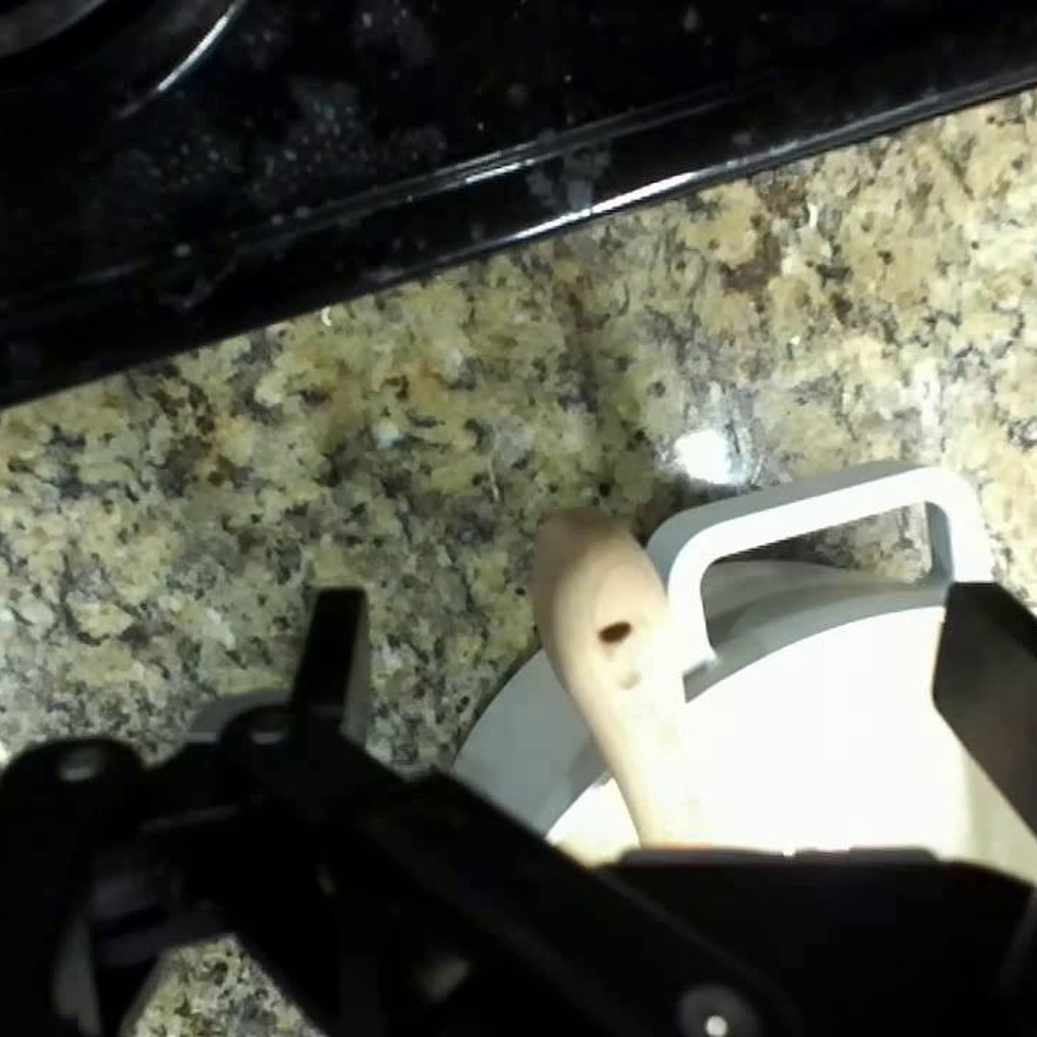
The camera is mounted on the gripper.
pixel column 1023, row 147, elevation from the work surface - 0 millimetres
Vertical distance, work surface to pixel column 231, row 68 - 54 millimetres
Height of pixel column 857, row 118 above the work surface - 62 millimetres
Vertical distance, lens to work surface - 317 millimetres
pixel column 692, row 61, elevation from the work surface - 54 millimetres
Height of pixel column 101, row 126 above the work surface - 54 millimetres
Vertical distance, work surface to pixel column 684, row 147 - 62 millimetres
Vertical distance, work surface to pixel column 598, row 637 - 162 millimetres
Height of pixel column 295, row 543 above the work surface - 0 millimetres
